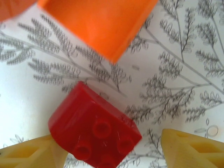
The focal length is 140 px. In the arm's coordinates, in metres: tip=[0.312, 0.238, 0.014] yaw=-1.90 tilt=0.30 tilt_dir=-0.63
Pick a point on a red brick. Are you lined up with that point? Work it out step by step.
Red brick: pixel (94, 131)
Going straight down, the gripper lands at: (114, 135)
Error right in the image ≈ -0.012 m
Error up in the image ≈ 0.016 m
Image right, in the arm's axes = (cos(yaw), sin(yaw)) = (cos(-1.90), sin(-1.90)) = (-0.323, -0.946)
Image up, in the arm's axes = (-sin(yaw), cos(yaw)) = (0.946, -0.323)
Move = error right × image right + error up × image up = -0.012 × (-0.323, -0.946) + 0.016 × (0.946, -0.323) = (0.019, 0.006) m
Goal = tip + move = (0.312, 0.238) + (0.019, 0.006) = (0.331, 0.244) m
Length of the move = √(0.019² + 0.006²) = 0.01992 m
Lined up (within 0.02 m)? 0.01992 < 0.02, so yes
